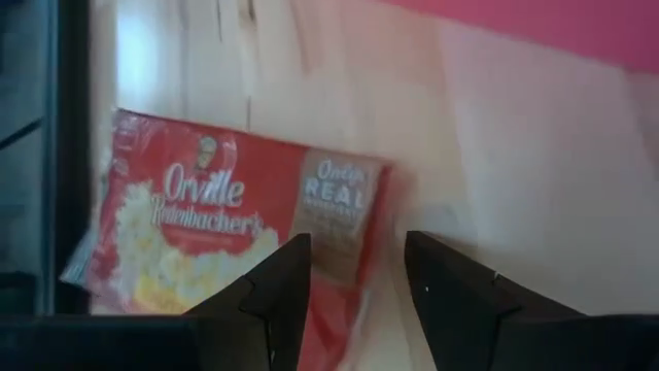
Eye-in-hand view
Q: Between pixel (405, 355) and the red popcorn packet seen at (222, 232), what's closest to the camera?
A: Pixel (405, 355)
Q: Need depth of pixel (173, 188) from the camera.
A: About 0.161 m
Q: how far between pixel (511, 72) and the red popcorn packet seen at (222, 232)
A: About 0.124 m
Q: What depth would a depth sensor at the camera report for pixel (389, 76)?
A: About 0.127 m
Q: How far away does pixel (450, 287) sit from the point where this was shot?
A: About 0.075 m
